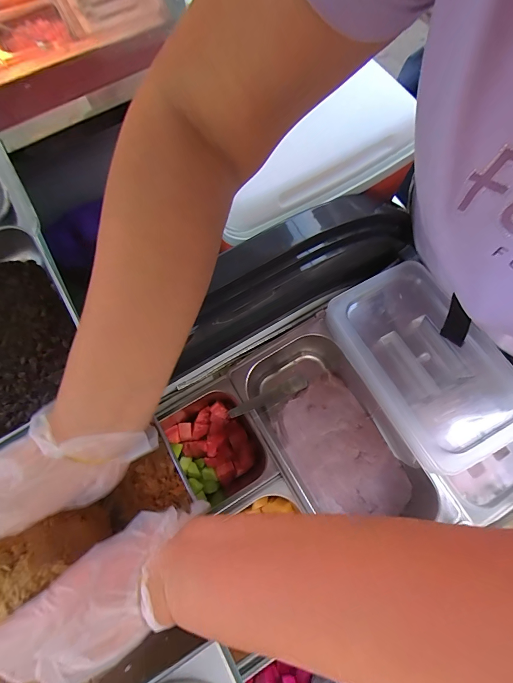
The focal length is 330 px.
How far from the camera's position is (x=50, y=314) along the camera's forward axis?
1.092 ft

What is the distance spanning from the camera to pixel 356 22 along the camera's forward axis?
17.8 centimetres

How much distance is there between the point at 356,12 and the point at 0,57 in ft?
2.419

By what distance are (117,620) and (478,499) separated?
18.74 inches

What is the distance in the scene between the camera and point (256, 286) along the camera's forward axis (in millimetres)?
389

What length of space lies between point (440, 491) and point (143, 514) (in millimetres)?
399

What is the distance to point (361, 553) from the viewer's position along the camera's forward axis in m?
0.184

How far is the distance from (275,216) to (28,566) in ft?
1.318

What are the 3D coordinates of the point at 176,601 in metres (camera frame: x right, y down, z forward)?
(-0.043, 0.139, 0.179)

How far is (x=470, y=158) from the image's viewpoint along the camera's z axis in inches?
7.84

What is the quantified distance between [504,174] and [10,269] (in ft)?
1.407

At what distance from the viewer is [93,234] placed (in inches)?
24.19

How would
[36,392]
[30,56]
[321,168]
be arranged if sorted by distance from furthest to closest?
[30,56] → [321,168] → [36,392]

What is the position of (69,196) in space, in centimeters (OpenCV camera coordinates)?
(-29.5, -22.9, 52.5)

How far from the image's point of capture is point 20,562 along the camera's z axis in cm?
21.8

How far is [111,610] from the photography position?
177 mm

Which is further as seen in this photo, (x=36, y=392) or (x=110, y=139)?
(x=110, y=139)

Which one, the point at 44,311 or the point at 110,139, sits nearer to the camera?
the point at 44,311

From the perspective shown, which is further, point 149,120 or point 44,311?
point 44,311

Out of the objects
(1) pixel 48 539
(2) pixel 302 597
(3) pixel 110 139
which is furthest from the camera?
(3) pixel 110 139

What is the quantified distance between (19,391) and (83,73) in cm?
68.5

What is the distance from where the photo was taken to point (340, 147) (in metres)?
0.398

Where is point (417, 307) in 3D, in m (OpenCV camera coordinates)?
(0.240, -0.051, 0.497)
